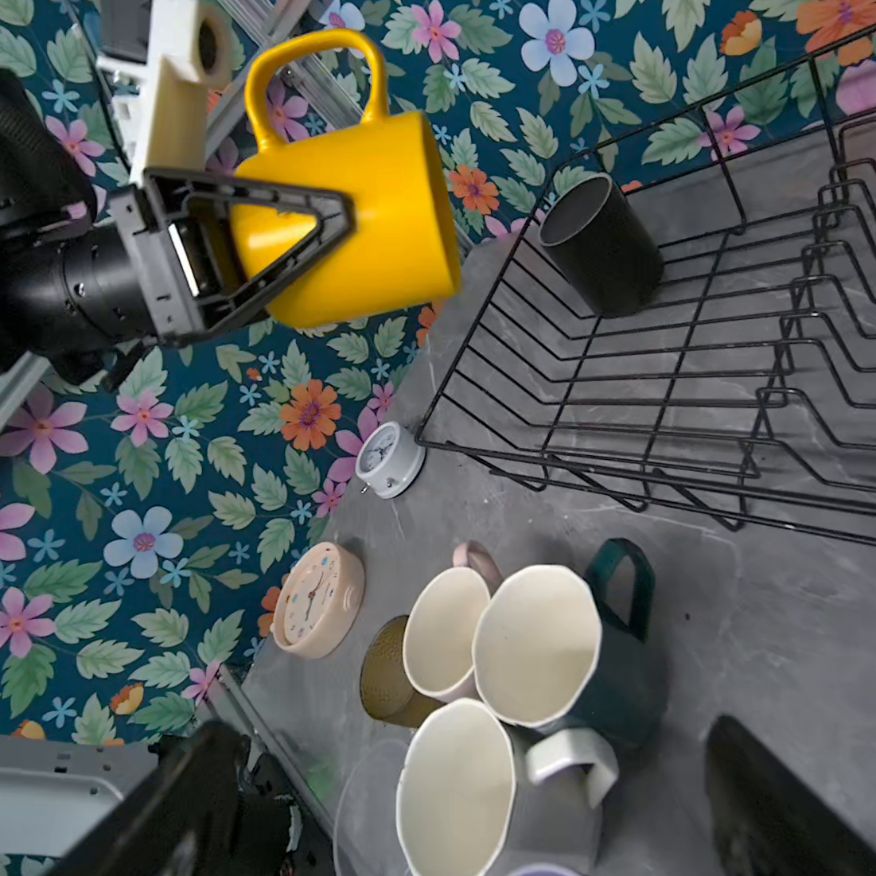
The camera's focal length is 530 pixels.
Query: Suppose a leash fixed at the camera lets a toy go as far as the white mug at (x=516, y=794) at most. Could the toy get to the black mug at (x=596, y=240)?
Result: no
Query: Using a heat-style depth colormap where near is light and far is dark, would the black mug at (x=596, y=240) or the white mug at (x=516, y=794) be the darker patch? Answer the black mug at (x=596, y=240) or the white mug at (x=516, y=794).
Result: the black mug
